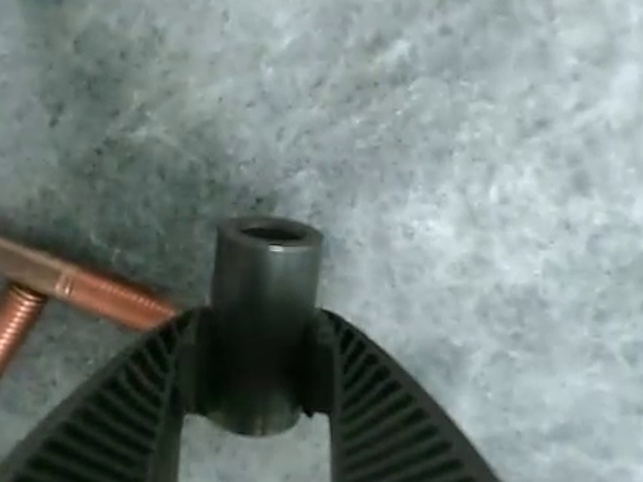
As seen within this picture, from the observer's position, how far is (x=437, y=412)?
98 millimetres

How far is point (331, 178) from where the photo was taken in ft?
0.460

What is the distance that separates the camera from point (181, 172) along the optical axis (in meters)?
0.148

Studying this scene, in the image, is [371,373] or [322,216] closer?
[371,373]

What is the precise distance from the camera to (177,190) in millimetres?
148

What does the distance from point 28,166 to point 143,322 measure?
4.9cm

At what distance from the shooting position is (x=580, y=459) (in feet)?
0.435

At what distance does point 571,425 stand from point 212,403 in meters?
0.069

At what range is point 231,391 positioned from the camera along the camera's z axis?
11.6cm

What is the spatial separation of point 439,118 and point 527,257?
0.108ft

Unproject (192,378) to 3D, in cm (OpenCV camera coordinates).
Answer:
(-2.1, 2.3, 11.0)

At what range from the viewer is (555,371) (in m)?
0.133

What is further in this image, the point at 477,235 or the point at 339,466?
the point at 477,235

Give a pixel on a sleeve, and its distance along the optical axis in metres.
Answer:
[268, 271], 0.110 metres

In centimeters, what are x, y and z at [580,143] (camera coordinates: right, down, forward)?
(5.0, -1.9, 13.1)

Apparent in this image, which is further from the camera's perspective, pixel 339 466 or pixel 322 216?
pixel 322 216

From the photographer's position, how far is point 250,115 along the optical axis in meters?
0.144

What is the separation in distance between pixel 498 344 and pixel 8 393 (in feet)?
0.371
